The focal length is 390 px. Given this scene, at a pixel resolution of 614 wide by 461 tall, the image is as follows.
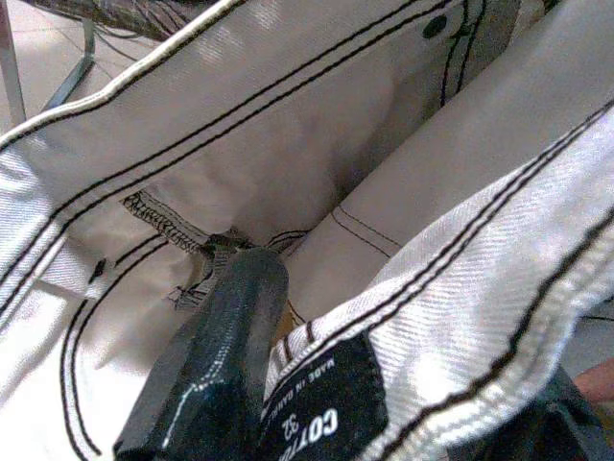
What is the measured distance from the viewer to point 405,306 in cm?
6.8

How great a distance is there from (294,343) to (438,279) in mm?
31

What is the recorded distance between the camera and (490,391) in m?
0.061

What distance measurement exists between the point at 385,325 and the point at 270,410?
0.085ft

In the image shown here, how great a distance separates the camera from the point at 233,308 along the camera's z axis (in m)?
0.069

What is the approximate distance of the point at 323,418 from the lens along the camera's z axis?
63 millimetres

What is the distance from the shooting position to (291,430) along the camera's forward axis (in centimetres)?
6.6

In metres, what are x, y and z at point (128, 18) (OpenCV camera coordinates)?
(-0.330, -0.386, 0.700)

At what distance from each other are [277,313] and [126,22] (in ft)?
2.660

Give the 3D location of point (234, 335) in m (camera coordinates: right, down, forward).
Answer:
(-0.013, 0.017, 0.066)

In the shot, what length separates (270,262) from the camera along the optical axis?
0.265 ft

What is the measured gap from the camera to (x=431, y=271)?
0.231 ft

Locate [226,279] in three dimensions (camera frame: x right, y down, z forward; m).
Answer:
(-0.017, 0.010, 0.077)

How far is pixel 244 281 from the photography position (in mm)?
73

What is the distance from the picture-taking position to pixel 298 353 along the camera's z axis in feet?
0.247
